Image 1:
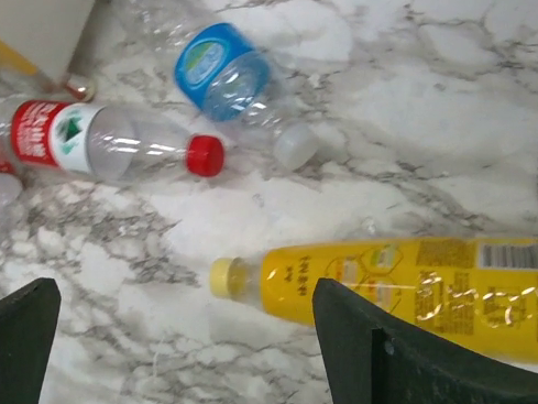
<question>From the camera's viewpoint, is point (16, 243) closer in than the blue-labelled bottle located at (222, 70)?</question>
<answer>No.</answer>
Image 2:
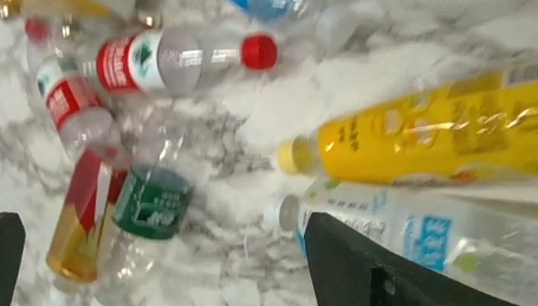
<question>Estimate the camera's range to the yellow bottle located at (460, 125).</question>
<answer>12.8 inches.</answer>
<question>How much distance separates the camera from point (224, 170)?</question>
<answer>19.4 inches.</answer>
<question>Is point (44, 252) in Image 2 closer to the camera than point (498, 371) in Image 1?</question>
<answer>No.</answer>
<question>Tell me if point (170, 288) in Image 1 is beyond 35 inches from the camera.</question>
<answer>No.</answer>
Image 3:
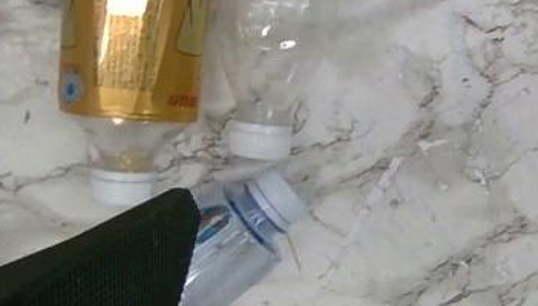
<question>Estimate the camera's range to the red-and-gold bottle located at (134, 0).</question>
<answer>12.3 inches.</answer>
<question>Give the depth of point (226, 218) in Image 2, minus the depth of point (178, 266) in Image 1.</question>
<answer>3.9 inches.</answer>
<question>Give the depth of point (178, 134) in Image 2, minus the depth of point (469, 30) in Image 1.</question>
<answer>6.6 inches.</answer>
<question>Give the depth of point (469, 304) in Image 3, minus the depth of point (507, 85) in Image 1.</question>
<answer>2.2 inches.</answer>
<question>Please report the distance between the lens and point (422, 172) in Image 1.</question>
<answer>13.7 inches.</answer>
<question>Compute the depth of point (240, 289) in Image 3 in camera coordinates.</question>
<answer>13.9 inches.</answer>
